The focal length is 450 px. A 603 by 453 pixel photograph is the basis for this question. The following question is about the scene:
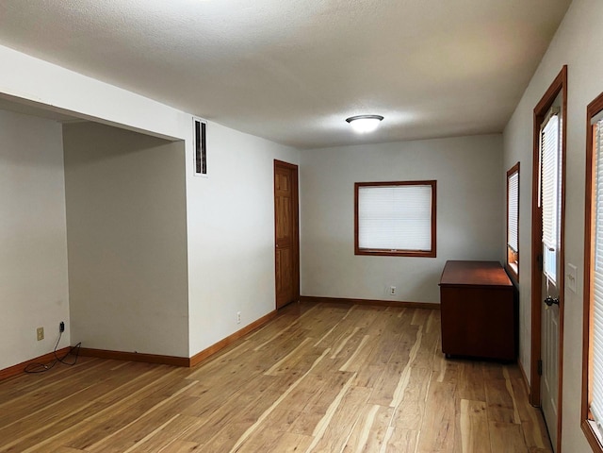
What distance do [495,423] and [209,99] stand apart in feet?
10.6

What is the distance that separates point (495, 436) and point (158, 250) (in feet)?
10.5

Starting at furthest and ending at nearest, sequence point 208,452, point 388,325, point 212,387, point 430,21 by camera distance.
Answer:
point 388,325, point 212,387, point 208,452, point 430,21

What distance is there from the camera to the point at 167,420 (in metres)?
3.13

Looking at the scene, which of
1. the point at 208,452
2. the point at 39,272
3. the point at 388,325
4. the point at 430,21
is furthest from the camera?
the point at 388,325

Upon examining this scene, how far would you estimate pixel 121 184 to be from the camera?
441 cm

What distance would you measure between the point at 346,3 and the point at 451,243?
4.74 m

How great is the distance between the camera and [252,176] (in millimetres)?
5504

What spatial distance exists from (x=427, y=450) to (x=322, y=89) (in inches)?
102

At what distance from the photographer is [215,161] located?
15.3 feet

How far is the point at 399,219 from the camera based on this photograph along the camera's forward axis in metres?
6.47

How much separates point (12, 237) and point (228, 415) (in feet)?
8.79

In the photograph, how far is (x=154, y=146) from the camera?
4238 mm

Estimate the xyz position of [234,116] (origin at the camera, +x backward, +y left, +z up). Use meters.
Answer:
(-4.38, 0.66, 1.08)

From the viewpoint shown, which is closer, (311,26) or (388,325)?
(311,26)

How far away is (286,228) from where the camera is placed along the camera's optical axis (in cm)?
661

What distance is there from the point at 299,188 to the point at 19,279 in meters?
3.96

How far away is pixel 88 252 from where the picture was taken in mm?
4574

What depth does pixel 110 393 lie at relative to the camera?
3637 mm

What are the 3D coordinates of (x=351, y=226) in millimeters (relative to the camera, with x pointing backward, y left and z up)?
(-6707, -759, -7)

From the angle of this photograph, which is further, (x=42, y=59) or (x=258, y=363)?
(x=258, y=363)

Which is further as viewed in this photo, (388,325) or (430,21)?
(388,325)

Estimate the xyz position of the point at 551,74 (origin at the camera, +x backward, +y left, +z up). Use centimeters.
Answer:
(-253, -142, 87)
